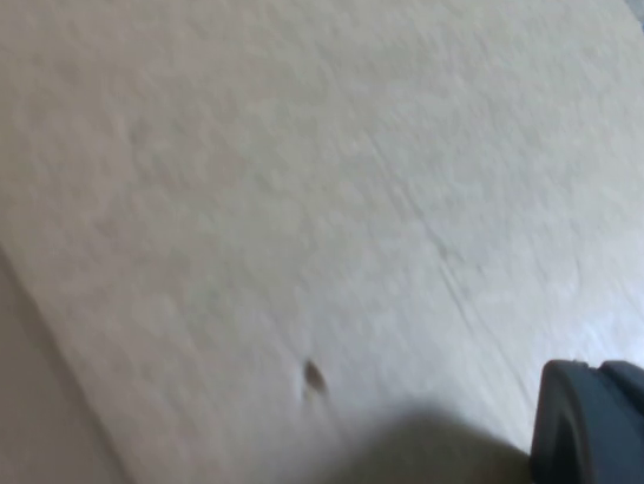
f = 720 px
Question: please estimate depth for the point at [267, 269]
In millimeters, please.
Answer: 98 mm

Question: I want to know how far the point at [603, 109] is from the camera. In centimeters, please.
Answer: 21.5 cm

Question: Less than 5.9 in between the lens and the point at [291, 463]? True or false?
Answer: true

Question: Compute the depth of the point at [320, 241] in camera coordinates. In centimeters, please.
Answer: 10.7 cm

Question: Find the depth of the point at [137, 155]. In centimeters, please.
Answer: 9.2 cm

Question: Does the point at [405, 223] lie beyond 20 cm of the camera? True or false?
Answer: false

